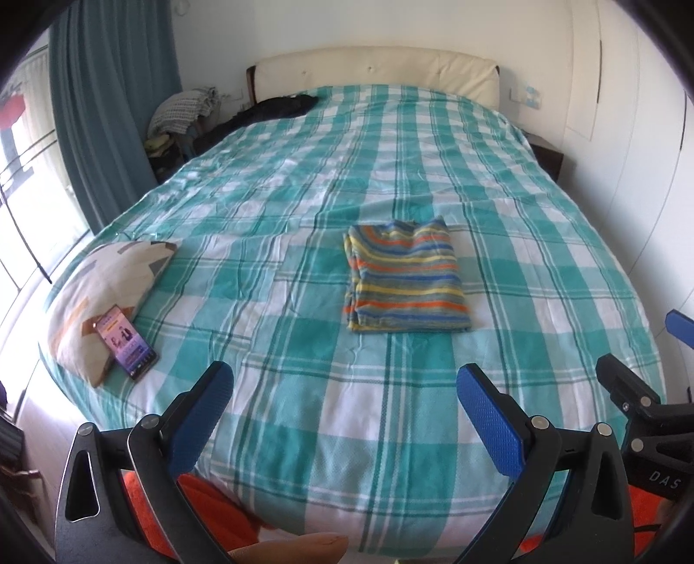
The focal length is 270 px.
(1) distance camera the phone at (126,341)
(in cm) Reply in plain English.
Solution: 36.5 cm, roughly.
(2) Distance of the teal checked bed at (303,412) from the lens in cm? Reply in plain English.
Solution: The depth is 31.1 cm.
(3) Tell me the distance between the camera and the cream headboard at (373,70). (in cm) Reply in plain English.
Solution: Its depth is about 122.0 cm.
